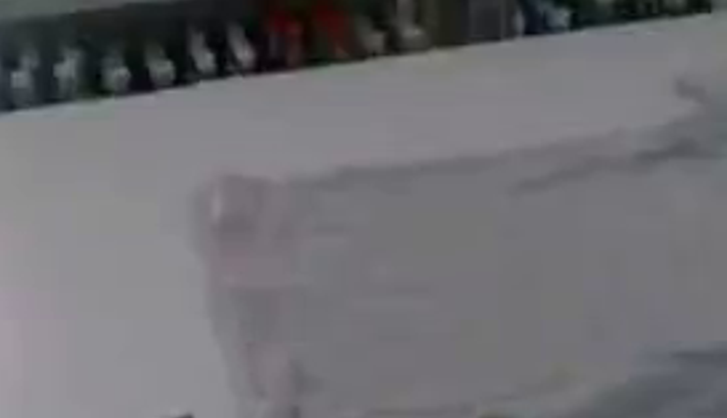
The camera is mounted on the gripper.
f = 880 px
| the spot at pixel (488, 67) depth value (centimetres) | 68 |
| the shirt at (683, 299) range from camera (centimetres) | 40 |
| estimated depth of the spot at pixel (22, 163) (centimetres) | 57 |
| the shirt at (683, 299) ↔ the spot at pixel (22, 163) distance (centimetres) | 41 |
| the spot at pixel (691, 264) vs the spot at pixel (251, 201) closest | spot at pixel (691, 264) |
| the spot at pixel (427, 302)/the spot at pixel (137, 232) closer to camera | spot at pixel (427, 302) |
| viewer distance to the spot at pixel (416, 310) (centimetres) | 40 |
